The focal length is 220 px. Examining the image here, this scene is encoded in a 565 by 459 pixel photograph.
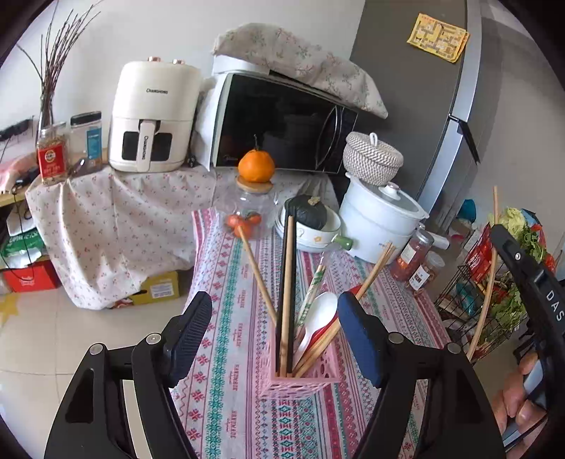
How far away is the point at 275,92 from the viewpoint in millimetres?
455

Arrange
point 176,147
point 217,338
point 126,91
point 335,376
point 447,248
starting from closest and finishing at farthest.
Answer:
point 335,376 → point 217,338 → point 126,91 → point 176,147 → point 447,248

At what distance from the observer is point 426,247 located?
457mm

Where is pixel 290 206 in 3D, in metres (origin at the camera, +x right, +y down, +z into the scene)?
(0.033, -0.077, 0.512)

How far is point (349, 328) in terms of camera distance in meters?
0.10

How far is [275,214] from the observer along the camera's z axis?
0.55m

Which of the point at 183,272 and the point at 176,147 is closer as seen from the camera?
the point at 176,147

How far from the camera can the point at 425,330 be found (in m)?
0.39

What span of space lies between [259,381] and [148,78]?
2.072ft

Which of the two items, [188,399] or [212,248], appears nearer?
[188,399]

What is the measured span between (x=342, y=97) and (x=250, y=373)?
2.338 feet

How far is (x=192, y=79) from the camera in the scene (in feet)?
1.32

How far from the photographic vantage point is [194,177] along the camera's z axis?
54.5 cm

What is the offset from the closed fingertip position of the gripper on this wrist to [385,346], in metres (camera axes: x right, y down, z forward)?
(0.043, 0.007, -0.061)

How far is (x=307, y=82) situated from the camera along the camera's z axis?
1.524 feet

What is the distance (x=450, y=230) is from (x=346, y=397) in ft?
9.39

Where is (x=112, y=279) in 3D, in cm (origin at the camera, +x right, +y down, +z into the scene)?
(-44.5, 11.2, 45.8)

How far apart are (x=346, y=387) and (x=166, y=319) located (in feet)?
1.86

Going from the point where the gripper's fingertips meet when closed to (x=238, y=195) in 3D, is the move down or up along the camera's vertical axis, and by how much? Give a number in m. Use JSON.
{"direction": "up", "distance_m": 0.131}

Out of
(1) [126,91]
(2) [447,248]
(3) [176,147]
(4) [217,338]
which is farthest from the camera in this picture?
(2) [447,248]

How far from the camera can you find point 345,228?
555 mm

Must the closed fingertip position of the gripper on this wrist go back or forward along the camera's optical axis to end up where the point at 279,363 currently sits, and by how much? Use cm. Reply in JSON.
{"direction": "forward", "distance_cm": 9.9}

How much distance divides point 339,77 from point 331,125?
0.17m

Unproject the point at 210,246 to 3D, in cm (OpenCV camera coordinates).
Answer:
(-14.7, 1.9, 46.8)

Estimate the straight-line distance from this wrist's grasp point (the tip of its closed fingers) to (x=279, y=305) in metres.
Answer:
0.10

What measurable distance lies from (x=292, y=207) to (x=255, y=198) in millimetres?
89

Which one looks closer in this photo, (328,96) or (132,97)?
(132,97)
